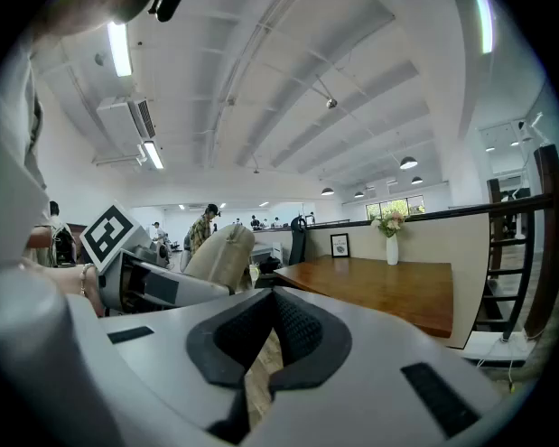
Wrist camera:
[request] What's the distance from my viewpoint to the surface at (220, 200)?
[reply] 4.40m or so.
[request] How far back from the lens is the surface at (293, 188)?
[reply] I'd estimate 5.40m.
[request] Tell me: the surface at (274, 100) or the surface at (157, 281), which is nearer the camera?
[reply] The surface at (157, 281) is nearer.
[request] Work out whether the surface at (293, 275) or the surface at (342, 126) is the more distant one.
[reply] Looks like the surface at (342, 126).
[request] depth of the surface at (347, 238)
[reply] Approximately 1.11m.
